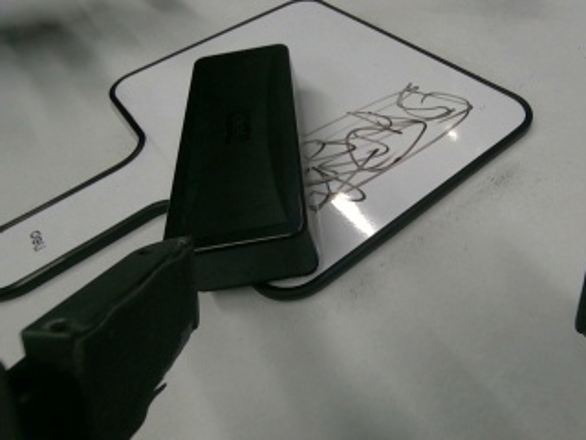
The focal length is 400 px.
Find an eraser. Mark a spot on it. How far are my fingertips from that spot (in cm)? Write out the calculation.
Where the fingertips would meet: at (376, 243), depth ≈ 11.2 cm
Eraser: at (237, 156), depth ≈ 15.4 cm
Ahead = object depth - fingertip depth = 15.4 - 11.2 = 4.2 cm
Right of the fingertips ≈ -5.1 cm
Down from the fingertips ≈ -3.1 cm
Straight-line distance = sqrt(ahead^2 + right^2 + down^2) = sqrt(4.2^2 + (-5.1)^2 + (-3.1)^2) = 7.3 cm
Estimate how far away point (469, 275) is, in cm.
14.8
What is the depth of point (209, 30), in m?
0.292
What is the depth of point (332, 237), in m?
0.162
